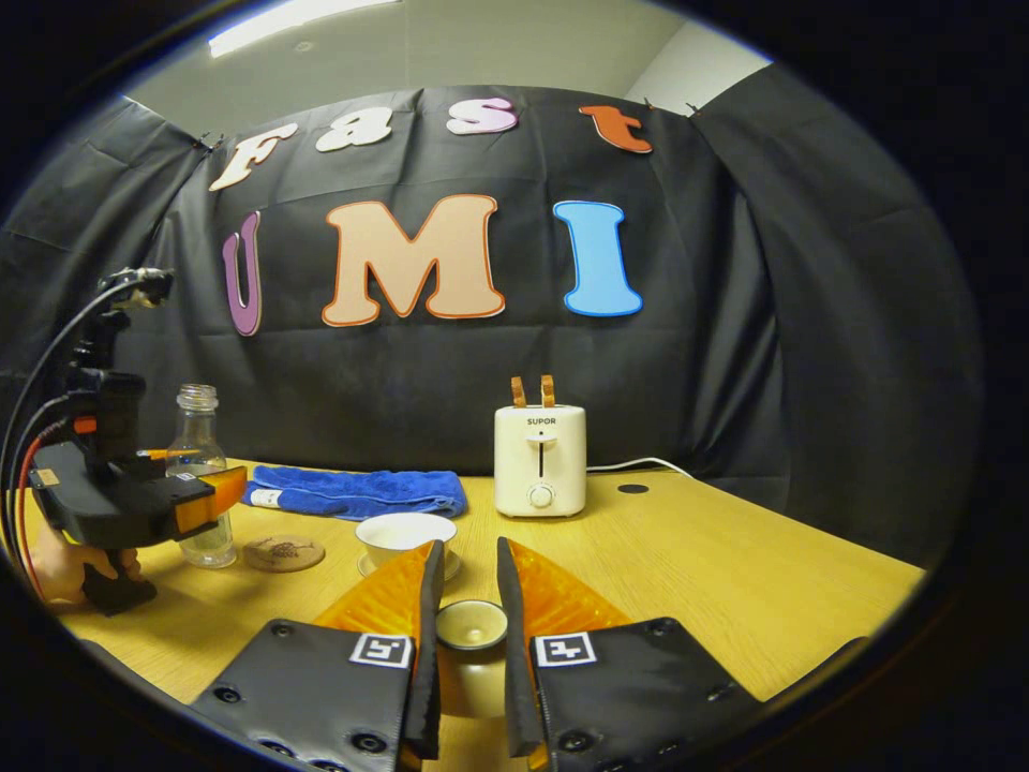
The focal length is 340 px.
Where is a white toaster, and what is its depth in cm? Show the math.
Pixel: (538, 432)
Endpoints: (494, 461), (585, 461)
Size in pixels = 585 - 494 = 91 px
Real size ~ 12.6 cm
Distance = focal length * real size / size in pixels = 340 * 12.6 / 91 = 47.1 cm
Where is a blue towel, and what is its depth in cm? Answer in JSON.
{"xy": [338, 494], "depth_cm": 48.5}
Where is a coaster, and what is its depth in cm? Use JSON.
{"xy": [276, 553], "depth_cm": 29.5}
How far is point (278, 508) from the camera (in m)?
0.450
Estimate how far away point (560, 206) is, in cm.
65.2
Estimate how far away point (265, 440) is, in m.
0.748
